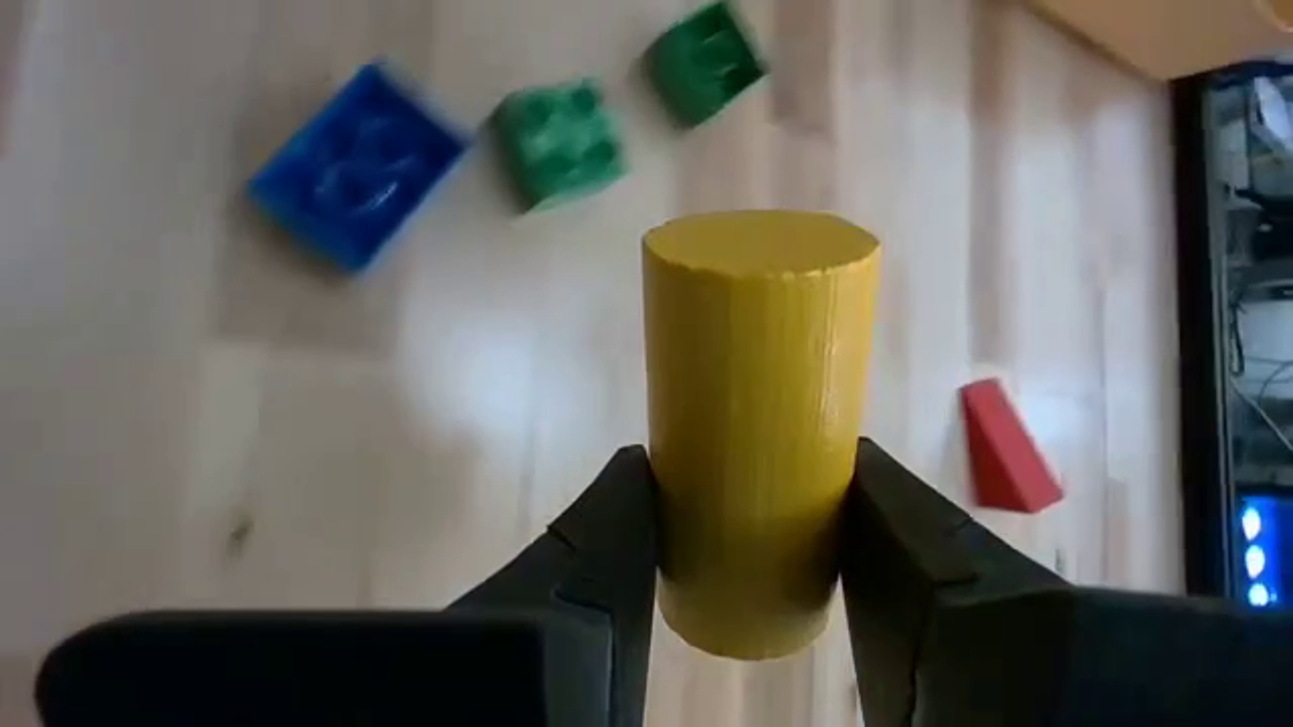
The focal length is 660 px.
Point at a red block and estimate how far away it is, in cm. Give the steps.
Location: (1017, 487)
Edges: (962, 397), (1029, 512)
Apparent span = sqrt((1029 - 962)**2 + (512 - 397)**2) = 133 px
True span ~ 6.0 cm
Distance = focal length * true span / apparent span = 660 * 6.0 / 133 = 29.8 cm
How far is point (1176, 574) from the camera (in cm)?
41.9
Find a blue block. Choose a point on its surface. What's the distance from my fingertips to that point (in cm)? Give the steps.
Where the fingertips would meet: pixel (717, 479), depth ~ 10.9 cm
Blue block: pixel (352, 172), depth ~ 16.7 cm
Forward = object depth - fingertip depth = 16.7 - 10.9 = 5.8 cm
Right of the fingertips ~ -8.8 cm
Down from the fingertips ~ -6.8 cm
Distance = sqrt(forward**2 + right**2 + down**2) = sqrt(5.8**2 + (-8.8)**2 + (-6.8)**2) = 12.5 cm
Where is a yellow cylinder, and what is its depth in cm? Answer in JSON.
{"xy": [760, 279], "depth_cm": 7.0}
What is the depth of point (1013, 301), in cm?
34.7
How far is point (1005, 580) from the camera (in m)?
0.063
